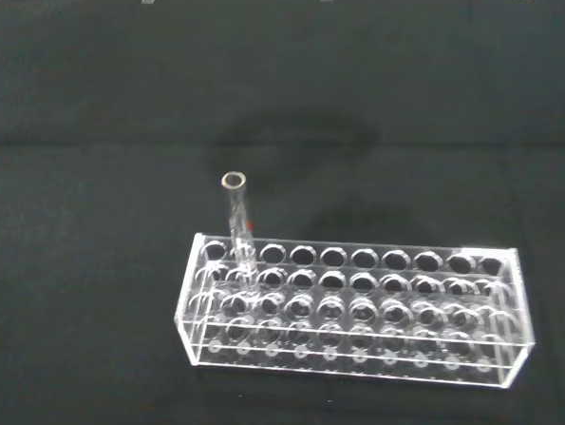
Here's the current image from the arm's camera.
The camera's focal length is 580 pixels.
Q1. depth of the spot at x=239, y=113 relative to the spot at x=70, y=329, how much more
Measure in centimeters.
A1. The spot at x=239, y=113 is 17.6 centimeters farther back.

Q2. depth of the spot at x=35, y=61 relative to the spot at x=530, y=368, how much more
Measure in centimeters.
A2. The spot at x=35, y=61 is 30.2 centimeters farther back.

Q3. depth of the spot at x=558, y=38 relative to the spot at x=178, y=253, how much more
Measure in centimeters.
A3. The spot at x=558, y=38 is 19.3 centimeters farther back.

